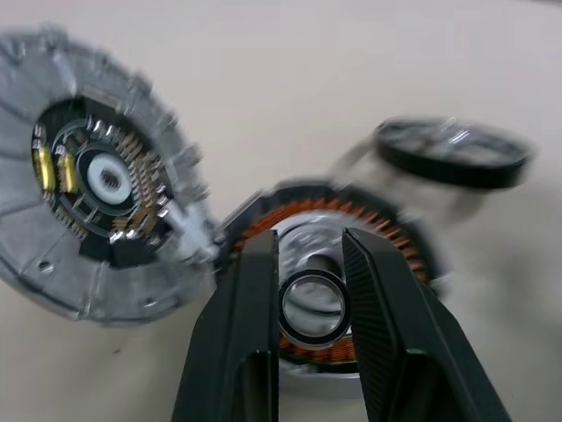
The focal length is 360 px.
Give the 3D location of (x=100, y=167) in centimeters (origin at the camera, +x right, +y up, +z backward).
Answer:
(-5.7, 1.4, -11.3)

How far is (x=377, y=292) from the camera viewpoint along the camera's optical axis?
0.221ft

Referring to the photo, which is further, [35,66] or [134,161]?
[134,161]

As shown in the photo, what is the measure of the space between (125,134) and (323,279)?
0.09m

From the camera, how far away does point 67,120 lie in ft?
0.35

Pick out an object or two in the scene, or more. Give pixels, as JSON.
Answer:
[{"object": "small black ring", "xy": [313, 307]}]

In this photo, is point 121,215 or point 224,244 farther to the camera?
point 224,244

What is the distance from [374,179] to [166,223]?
13.2 centimetres

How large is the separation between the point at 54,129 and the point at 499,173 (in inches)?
7.09

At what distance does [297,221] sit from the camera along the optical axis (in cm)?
15.9

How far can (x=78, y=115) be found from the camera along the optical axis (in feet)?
0.36

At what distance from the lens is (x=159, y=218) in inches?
5.07

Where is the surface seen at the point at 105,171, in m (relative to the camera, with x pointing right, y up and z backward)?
(-0.057, 0.013, -0.115)

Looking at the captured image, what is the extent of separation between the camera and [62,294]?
83 mm

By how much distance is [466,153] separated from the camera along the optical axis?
0.605 feet

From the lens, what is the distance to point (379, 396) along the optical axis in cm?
6.6

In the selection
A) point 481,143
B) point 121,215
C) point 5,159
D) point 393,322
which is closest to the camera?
point 393,322

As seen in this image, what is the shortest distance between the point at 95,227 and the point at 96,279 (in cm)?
1.7
